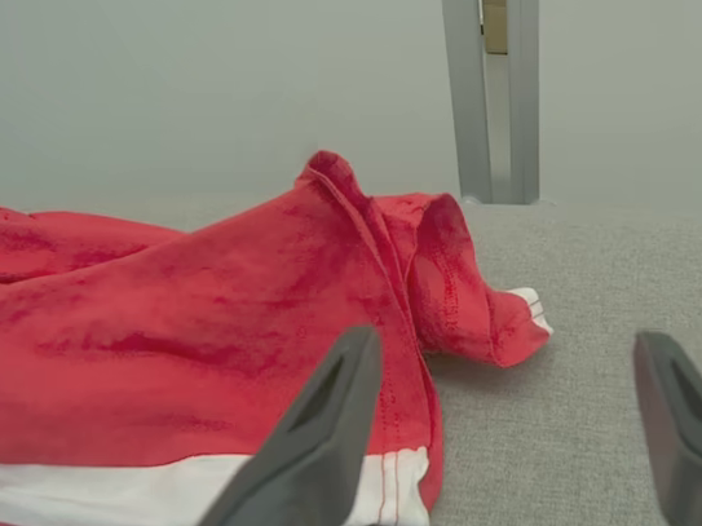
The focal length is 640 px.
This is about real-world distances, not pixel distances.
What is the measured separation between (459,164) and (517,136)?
0.259 ft

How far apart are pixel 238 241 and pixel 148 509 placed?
10.0 centimetres

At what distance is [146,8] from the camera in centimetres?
78.4

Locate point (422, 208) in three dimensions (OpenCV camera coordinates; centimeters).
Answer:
(2.8, -2.1, 25.1)

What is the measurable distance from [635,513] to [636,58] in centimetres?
53.8

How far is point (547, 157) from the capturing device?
0.69 m

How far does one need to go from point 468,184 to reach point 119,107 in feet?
1.46

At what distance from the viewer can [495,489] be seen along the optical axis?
212 mm

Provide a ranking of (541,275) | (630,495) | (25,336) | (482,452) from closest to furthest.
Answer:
(630,495), (482,452), (25,336), (541,275)

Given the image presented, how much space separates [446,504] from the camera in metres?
0.21

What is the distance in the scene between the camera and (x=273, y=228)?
25.3cm

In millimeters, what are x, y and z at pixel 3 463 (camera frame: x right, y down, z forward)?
(-124, 73, 253)

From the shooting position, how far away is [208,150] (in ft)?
2.80

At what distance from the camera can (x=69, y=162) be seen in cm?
94.2

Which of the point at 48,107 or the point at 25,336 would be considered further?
the point at 48,107

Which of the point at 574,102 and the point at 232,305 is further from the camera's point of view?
the point at 574,102

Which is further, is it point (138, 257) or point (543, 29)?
point (543, 29)

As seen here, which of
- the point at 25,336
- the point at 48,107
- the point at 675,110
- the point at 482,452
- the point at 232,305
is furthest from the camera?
the point at 48,107

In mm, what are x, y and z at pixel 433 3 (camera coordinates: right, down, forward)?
(86, -266, 662)

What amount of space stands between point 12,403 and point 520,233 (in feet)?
0.87

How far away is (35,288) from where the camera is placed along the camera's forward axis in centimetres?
29.5

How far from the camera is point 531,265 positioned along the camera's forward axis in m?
0.34

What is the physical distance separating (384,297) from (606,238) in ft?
0.59
